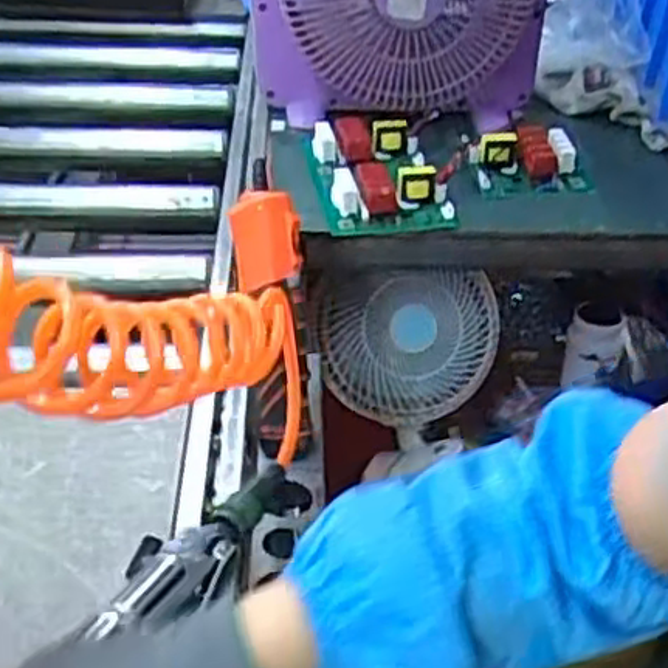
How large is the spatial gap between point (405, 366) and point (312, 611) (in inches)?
25.60

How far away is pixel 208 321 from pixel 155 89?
29.58 inches

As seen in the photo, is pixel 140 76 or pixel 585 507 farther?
pixel 140 76

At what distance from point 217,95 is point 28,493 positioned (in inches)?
29.29

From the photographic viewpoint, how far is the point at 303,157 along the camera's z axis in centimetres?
99.3

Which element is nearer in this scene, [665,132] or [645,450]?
[645,450]

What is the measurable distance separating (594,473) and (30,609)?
342 mm

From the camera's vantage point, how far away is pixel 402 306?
101.6 cm

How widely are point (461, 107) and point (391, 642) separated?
763 mm

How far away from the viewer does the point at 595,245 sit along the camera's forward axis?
91.2cm

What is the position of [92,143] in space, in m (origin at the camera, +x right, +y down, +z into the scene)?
(-0.271, -0.213, 1.133)

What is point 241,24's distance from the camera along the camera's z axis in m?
1.478

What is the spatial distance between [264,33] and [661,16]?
1.506 feet

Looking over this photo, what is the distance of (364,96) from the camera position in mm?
1030

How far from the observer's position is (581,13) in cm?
120.3

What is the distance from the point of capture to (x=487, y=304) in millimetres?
1029

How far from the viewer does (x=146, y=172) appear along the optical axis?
1.174 metres

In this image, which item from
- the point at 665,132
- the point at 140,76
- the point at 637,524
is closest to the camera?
the point at 637,524

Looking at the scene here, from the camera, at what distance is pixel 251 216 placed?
69.2 cm

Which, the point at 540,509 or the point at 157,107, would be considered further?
the point at 157,107

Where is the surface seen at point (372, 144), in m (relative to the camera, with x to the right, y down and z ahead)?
(0.042, -0.192, 0.996)

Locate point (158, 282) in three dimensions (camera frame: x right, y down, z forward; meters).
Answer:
(-0.164, -0.046, 0.926)

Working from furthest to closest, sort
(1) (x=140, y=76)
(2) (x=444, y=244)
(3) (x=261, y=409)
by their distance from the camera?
1. (1) (x=140, y=76)
2. (2) (x=444, y=244)
3. (3) (x=261, y=409)
